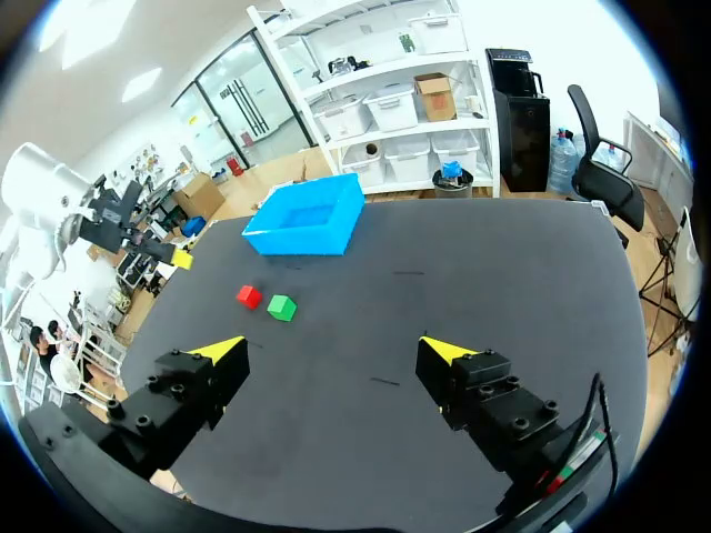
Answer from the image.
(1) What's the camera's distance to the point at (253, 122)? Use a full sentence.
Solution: The depth of the point at (253, 122) is 3.34 metres.
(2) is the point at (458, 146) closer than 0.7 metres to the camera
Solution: Nope.
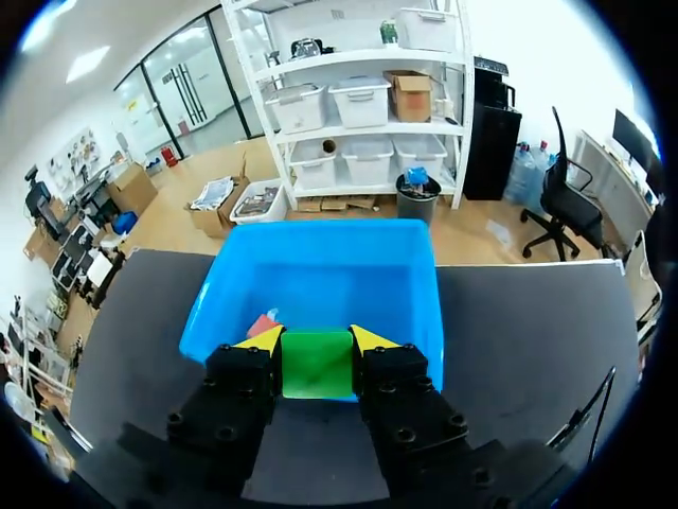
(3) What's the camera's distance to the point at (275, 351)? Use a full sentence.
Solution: The depth of the point at (275, 351) is 0.09 metres.
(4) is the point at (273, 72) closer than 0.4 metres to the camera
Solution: Nope.
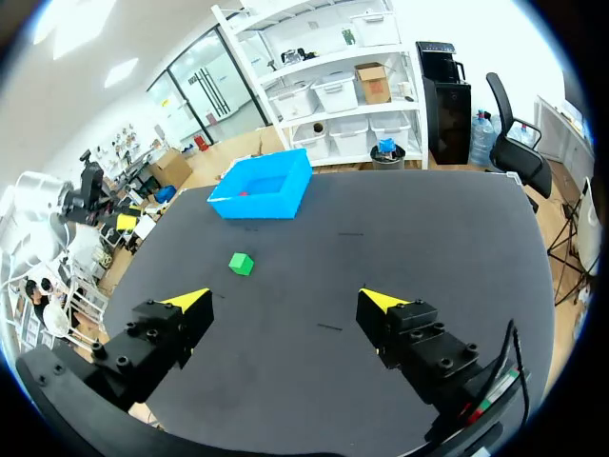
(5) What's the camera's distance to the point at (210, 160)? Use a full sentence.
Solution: The depth of the point at (210, 160) is 3.20 metres.
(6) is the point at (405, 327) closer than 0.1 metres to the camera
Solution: Yep.
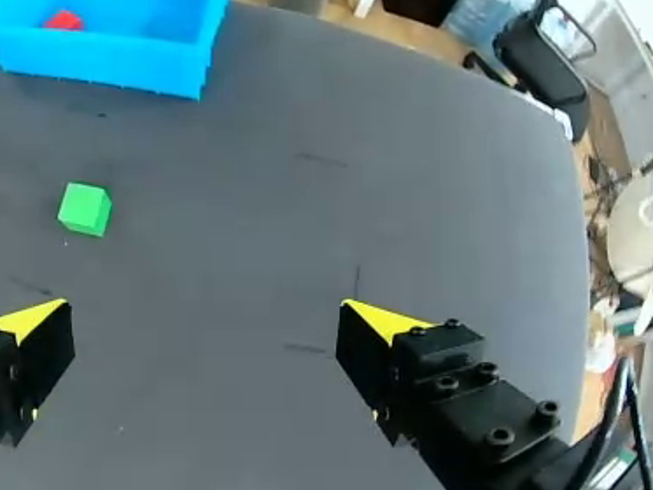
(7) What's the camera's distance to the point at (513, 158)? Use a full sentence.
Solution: The depth of the point at (513, 158) is 0.40 metres.
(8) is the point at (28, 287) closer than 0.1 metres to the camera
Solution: Nope.
